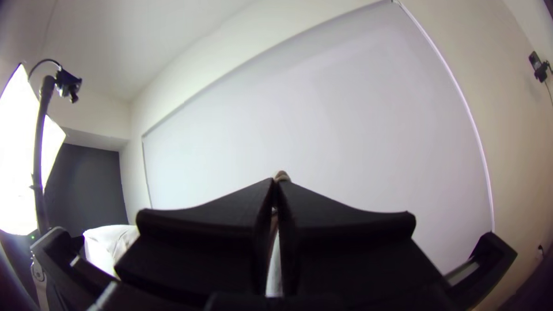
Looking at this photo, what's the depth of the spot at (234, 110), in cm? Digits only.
88.8

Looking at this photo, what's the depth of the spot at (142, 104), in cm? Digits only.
127.4

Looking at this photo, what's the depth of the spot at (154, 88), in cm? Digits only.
122.2

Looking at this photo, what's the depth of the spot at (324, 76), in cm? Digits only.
73.7

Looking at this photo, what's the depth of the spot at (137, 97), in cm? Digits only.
133.6

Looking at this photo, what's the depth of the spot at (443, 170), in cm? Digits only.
52.5

